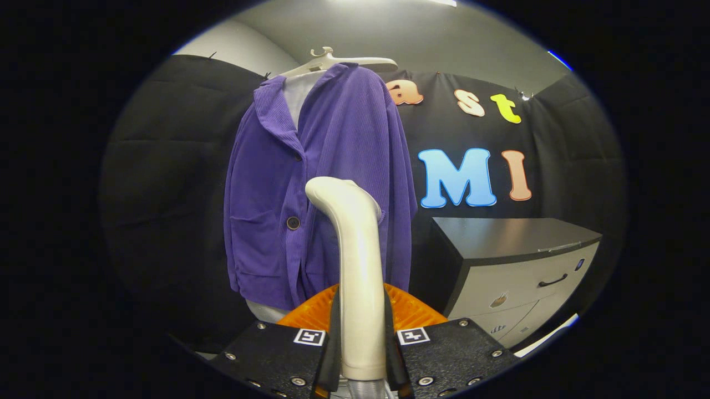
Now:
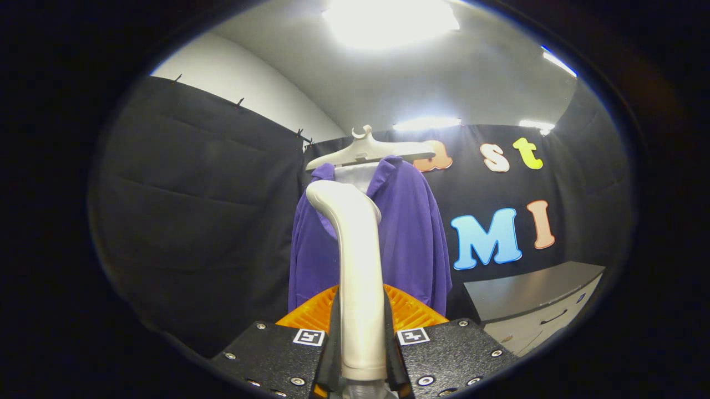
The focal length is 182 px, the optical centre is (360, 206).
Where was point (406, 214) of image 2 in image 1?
[355, 105]
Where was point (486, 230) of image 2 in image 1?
[456, 167]
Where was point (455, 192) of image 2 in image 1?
[424, 126]
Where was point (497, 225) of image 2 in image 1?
[469, 163]
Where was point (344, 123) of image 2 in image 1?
hidden
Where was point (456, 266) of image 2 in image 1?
[423, 203]
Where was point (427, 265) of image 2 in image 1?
[381, 161]
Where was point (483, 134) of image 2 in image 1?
[460, 83]
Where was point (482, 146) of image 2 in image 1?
[457, 91]
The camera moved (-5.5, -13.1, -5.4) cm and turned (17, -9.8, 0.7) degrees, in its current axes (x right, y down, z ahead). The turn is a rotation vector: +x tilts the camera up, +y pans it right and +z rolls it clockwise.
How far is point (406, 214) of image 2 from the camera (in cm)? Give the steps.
In image 1: (355, 105)
Lens distortion: too large to triangulate
Depth by eye: about 36.6 cm
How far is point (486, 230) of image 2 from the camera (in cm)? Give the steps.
In image 1: (456, 167)
Lens distortion: too large to triangulate
Depth by eye: about 73.0 cm
